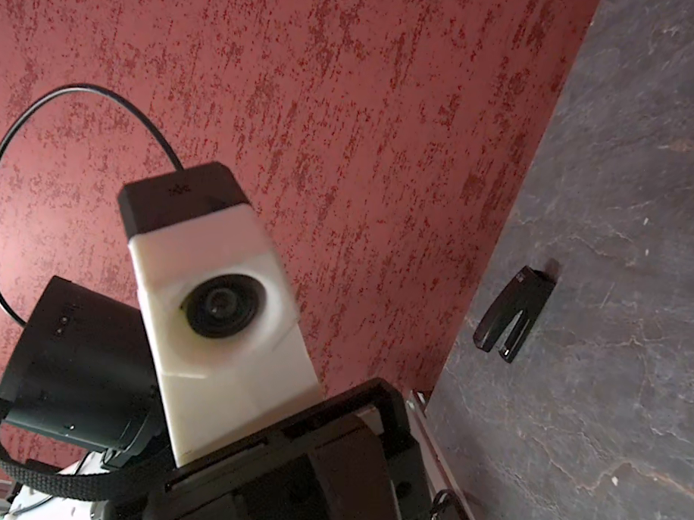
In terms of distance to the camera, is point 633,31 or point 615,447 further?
point 633,31

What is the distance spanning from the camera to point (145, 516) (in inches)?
5.91

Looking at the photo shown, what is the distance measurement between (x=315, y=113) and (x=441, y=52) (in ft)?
0.59

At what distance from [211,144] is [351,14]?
22.8 cm

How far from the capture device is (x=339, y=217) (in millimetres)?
710

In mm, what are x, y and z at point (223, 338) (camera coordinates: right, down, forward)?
(-31, 19, 132)

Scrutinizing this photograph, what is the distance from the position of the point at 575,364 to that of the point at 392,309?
0.33 m

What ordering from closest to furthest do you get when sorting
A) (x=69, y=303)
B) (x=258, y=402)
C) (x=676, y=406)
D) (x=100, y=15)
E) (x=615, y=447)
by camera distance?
(x=258, y=402) → (x=69, y=303) → (x=676, y=406) → (x=615, y=447) → (x=100, y=15)

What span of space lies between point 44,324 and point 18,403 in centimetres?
3.1

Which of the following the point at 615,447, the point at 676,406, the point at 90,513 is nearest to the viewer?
the point at 90,513

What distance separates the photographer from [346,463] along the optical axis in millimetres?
148

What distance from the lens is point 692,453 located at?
0.33 meters

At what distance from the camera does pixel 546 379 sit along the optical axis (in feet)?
1.65

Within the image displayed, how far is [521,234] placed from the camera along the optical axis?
0.63 metres

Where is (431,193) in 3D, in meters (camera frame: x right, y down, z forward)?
(0.121, -0.086, 0.721)

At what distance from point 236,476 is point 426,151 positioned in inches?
23.84

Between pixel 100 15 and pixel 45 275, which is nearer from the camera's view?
pixel 100 15

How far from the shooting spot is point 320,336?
0.75 metres

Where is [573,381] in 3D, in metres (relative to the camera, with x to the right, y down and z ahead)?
(0.216, 0.108, 0.463)

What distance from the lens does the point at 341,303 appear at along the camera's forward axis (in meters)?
0.74

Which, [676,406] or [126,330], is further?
[676,406]

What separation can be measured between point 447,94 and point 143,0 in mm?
376

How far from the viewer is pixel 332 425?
0.17m
